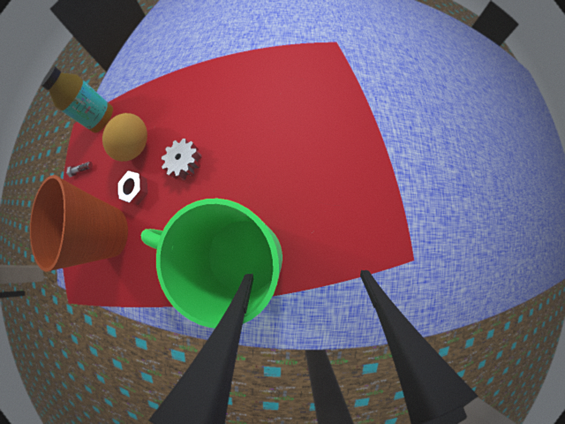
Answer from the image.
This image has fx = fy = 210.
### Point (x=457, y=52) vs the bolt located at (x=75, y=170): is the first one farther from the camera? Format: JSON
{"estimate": true}

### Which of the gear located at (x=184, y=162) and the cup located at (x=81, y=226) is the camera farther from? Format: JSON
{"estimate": "gear"}

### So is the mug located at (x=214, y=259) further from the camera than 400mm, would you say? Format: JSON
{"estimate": false}

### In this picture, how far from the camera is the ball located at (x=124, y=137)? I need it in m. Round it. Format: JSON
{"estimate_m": 0.17}

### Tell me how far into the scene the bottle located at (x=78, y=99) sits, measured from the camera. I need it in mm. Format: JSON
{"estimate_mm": 159}

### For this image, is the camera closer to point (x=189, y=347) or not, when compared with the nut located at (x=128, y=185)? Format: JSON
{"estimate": false}

